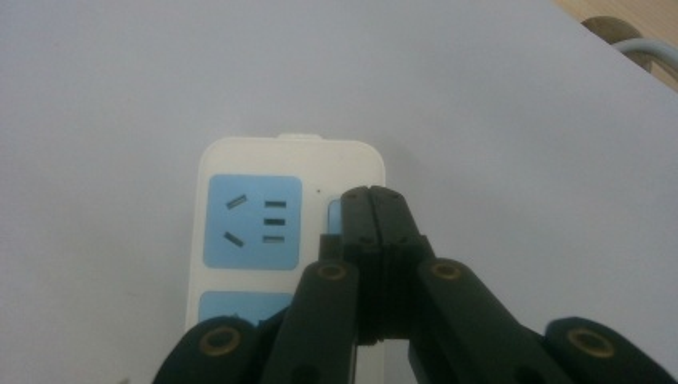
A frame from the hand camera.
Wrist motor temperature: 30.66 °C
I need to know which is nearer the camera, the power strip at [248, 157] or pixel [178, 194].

the power strip at [248, 157]

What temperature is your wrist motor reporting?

30.66 °C

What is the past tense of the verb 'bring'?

Brought

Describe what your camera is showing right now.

A black gripper reaches over a white power strip with blue socket panels, lying on a pale surface, with a bit of wood and a cable at the top right.

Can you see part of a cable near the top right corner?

Yes, part of a grey cable is visible there.

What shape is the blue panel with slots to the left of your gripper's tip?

Square with rounded corners

